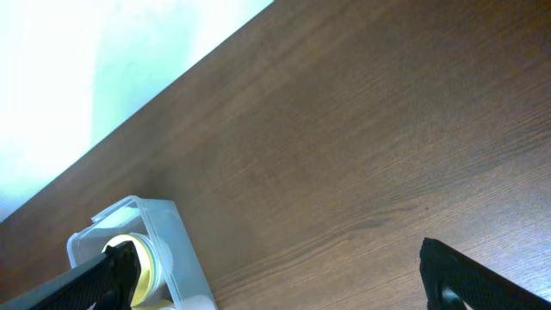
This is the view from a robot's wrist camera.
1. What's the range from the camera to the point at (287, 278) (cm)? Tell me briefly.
Close to 44.2 centimetres.
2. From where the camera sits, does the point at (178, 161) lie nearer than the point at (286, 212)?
nope
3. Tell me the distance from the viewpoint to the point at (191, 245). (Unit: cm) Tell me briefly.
Maybe 51.2 centimetres.
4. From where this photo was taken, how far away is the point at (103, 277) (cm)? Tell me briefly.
About 7.6 centimetres from the camera.
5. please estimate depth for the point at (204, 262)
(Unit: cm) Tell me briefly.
50.0 centimetres or so.
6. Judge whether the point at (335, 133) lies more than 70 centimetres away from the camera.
nope
